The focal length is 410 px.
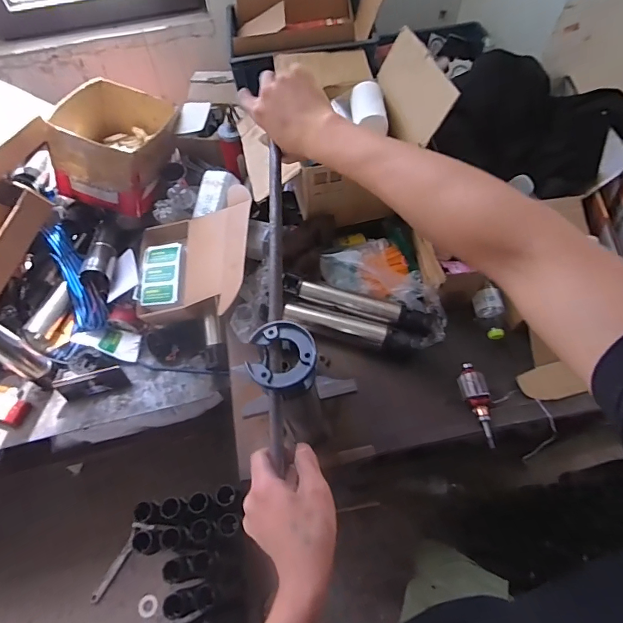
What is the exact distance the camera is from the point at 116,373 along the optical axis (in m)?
1.040

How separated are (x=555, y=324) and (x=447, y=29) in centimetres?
148.8

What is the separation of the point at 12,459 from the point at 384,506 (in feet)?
4.653

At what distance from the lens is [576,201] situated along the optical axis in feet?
3.364

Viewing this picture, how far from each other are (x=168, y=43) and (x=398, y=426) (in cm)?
142.2

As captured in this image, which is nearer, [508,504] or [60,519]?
[508,504]

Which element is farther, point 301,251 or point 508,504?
point 508,504

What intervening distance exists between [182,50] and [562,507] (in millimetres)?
1844

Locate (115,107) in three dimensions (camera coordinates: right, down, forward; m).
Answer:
(-0.616, -0.642, 1.287)

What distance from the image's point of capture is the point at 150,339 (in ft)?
3.625

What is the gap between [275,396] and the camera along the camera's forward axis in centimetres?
43.4

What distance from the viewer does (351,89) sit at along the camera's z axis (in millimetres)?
1030

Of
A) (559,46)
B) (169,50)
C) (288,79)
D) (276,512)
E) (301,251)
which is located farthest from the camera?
(169,50)

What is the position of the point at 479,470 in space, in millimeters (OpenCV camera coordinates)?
(580, 550, 1413)

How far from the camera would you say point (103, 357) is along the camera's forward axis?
1.045m

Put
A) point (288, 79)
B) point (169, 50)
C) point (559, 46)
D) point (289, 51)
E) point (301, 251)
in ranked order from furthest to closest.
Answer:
point (169, 50), point (559, 46), point (289, 51), point (301, 251), point (288, 79)

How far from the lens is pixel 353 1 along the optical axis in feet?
4.199

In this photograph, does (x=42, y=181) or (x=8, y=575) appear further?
(x=8, y=575)

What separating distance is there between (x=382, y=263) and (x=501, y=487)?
0.972 metres

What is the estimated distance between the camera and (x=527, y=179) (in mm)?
997

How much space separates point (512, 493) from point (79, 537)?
1483mm

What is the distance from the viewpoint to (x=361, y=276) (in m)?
1.002

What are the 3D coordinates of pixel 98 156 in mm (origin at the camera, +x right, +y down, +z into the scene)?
(-534, -389, 1024)
